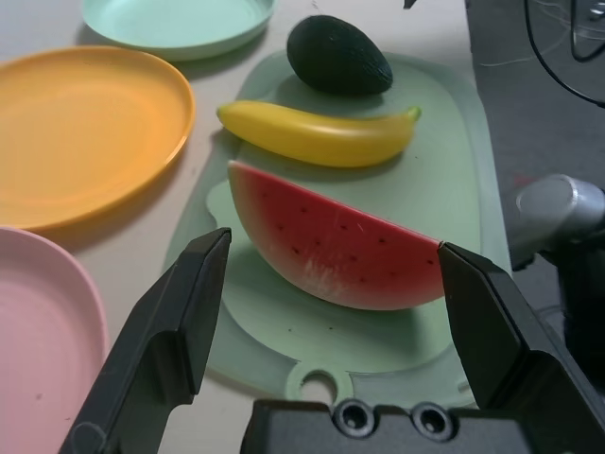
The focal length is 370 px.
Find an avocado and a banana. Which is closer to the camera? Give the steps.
Avocado: at (333, 57), depth ≈ 30.7 cm
Banana: at (297, 134), depth ≈ 27.4 cm
Depths: 27.4 < 30.7
Closer to the camera: banana
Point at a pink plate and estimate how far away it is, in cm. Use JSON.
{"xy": [53, 326], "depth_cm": 20.6}
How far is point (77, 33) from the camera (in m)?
0.395
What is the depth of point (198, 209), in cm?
26.0
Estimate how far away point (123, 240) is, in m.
0.246
